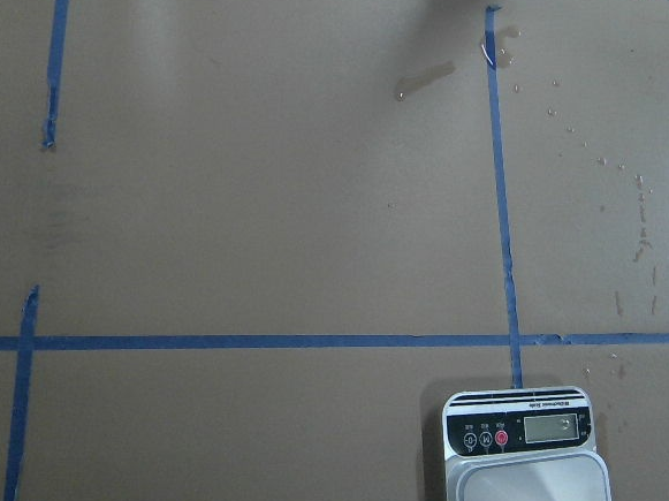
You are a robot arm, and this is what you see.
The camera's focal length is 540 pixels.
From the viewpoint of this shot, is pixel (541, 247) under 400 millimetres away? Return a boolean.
false

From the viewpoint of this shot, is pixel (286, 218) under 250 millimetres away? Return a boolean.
false

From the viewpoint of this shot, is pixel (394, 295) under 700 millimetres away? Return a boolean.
true

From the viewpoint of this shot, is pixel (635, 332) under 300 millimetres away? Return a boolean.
false

